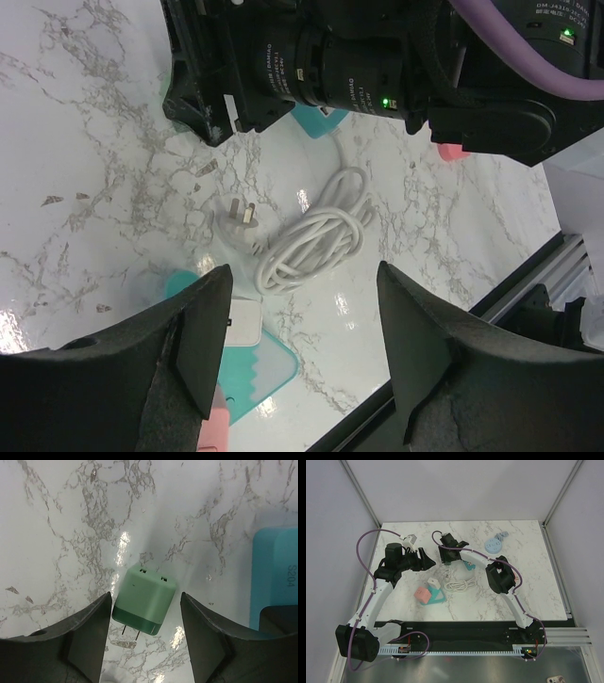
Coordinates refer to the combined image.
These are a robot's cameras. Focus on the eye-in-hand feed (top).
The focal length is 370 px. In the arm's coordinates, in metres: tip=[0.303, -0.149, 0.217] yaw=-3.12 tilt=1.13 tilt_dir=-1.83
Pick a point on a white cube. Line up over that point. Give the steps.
White cube: pixel (245, 325)
Going straight down, the gripper lands at: (186, 283)
Error right in the image ≈ 0.019 m
Error up in the image ≈ -0.030 m
Image right, in the arm's axes = (cos(yaw), sin(yaw)) = (cos(-3.12), sin(-3.12)) = (-1.000, -0.022)
Image up, in the arm's axes = (-sin(yaw), cos(yaw)) = (0.022, -1.000)
Move = error right × image right + error up × image up = 0.019 × (-1.000, -0.022) + (-0.030) × (0.022, -1.000) = (-0.020, 0.030) m
New position = tip + move = (0.303, -0.149) + (-0.020, 0.030) = (0.283, -0.119) m
Length of the move = √((-0.020)² + 0.030²) = 0.036 m
Lined up before moving (within 0.02 m)? 0.036 ≥ 0.02, so no
